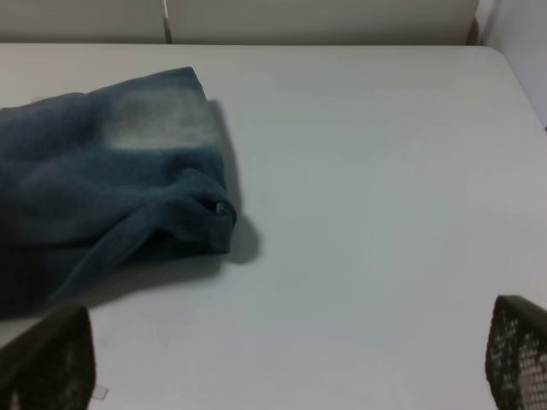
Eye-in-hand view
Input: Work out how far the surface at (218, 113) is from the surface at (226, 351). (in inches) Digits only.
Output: 11.4
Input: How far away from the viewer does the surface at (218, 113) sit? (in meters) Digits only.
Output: 0.592
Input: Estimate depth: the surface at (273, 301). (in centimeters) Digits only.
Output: 43.5
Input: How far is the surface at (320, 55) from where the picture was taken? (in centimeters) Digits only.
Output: 67.1
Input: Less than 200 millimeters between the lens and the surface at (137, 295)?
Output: no
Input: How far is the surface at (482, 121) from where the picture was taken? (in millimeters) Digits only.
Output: 596
